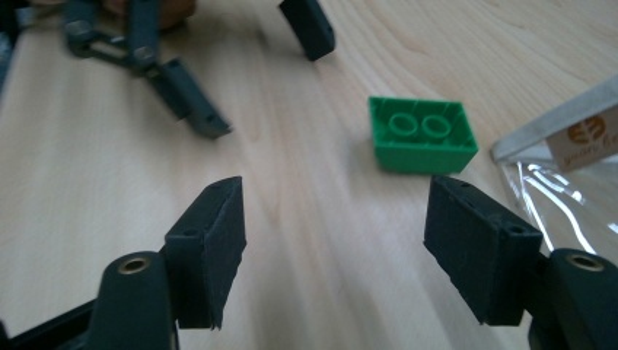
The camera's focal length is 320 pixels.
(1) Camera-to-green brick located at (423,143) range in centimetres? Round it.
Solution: 15
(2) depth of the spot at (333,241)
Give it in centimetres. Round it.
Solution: 14
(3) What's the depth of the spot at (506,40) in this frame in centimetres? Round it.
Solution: 24
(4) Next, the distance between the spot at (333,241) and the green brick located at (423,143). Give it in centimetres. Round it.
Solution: 6
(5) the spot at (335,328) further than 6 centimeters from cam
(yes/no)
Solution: yes
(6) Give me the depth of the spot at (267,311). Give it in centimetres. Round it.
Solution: 12
